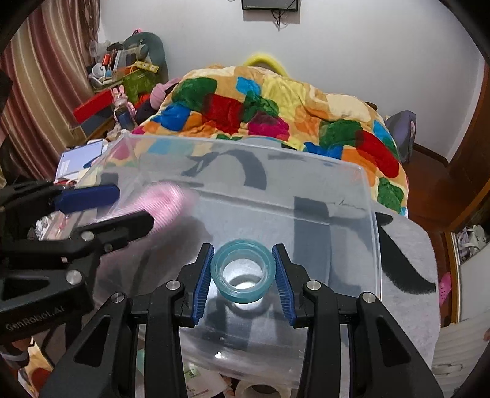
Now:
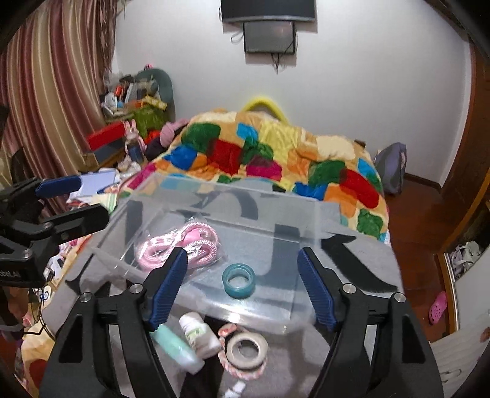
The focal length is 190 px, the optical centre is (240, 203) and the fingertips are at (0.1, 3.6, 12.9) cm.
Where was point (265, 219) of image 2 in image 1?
[278, 190]
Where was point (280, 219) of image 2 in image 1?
[299, 190]
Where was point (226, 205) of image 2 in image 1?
[225, 171]
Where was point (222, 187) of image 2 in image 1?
[221, 147]
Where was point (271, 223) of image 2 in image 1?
[288, 197]
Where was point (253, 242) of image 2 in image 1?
[264, 224]
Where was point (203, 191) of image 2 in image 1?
[197, 153]
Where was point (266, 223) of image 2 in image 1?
[280, 195]
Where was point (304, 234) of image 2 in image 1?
[337, 213]
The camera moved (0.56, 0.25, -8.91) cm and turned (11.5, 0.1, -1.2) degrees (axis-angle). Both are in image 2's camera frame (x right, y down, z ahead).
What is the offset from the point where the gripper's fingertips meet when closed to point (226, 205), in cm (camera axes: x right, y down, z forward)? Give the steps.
In image 1: (225, 171)
Lens distortion: small
With the camera's turn undone = (225, 171) rotated by (-11.5, -0.1, 1.2) degrees = (225, 209)
Shift in y = 209 - 205 = 4 px, too small to triangulate
Depth by eye ≈ 27.9 cm
Right of the camera = (x - centre x) · depth / focal length = (226 - 240) · 27.9 / 190 = -2.1 cm
Down from the camera = (y - centre y) · depth / focal length = (205 - 203) · 27.9 / 190 = 0.3 cm
From the fingertips = (right, down, depth) - fingertips = (-2.1, 0.3, 27.9) - (0.1, 3.6, 12.9) = (-2.2, -3.3, 15.0) cm
Between the fingers? no
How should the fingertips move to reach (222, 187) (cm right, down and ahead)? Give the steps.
In image 1: (221, 147)
Lens distortion: small
With the camera's turn undone = (221, 147) rotated by (-11.5, -0.1, 1.2) degrees = (222, 186)
Shift in y = 186 - 187 = -1 px, too small to triangulate
Depth by eye ≈ 25.8 cm
Right of the camera = (x - centre x) · depth / focal length = (222 - 240) · 25.8 / 190 = -2.4 cm
Down from the camera = (y - centre y) · depth / focal length = (187 - 203) · 25.8 / 190 = -2.2 cm
From the fingertips = (right, down, depth) - fingertips = (-2.4, -2.2, 25.8) - (0.1, 3.6, 12.9) = (-2.5, -5.8, 12.9) cm
Between the fingers? no
